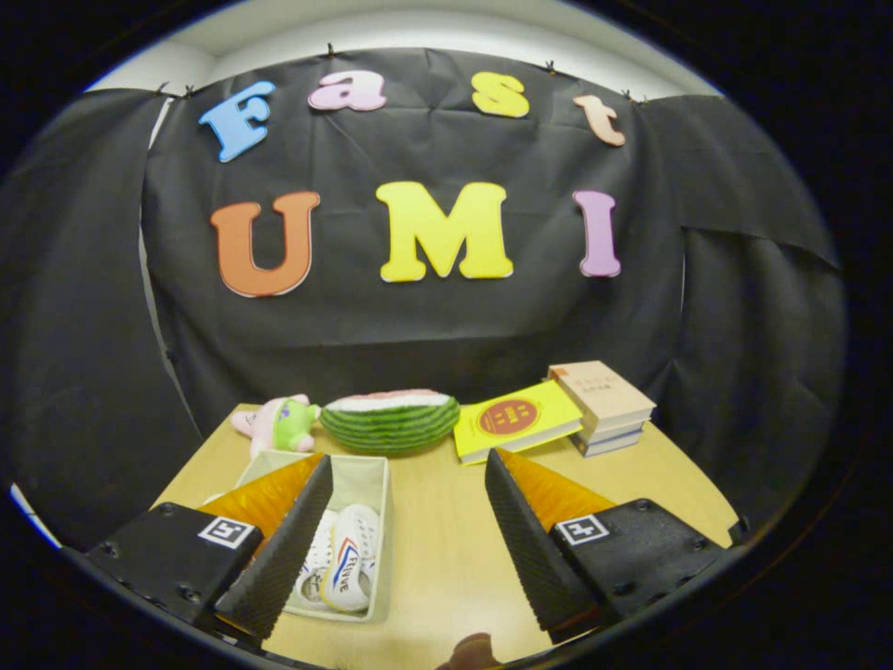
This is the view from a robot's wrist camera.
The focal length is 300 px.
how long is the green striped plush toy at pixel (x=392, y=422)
Around 278 mm.
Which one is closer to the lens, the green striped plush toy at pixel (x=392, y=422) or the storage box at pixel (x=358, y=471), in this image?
The storage box.
